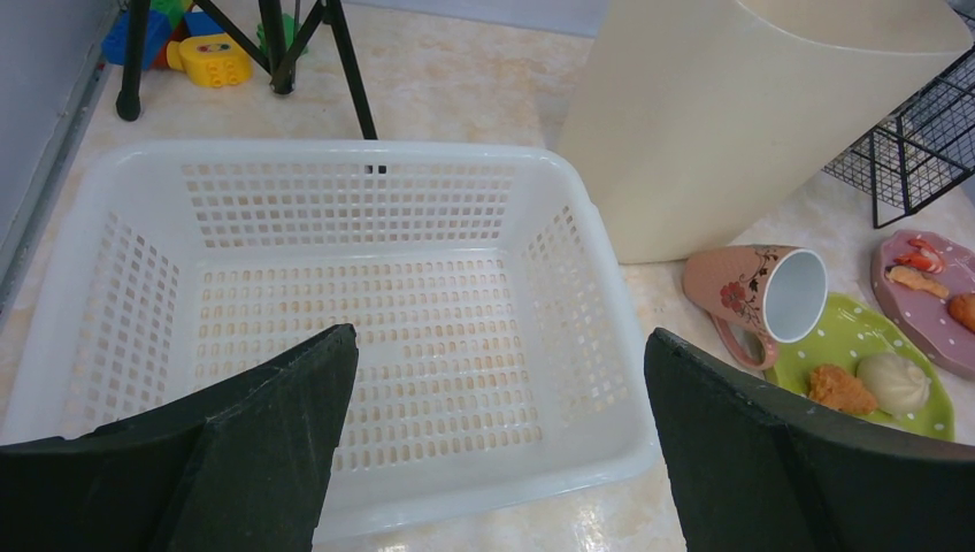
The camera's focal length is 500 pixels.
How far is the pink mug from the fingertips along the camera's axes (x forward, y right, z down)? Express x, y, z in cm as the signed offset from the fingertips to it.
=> (25.6, 21.4, -1.2)
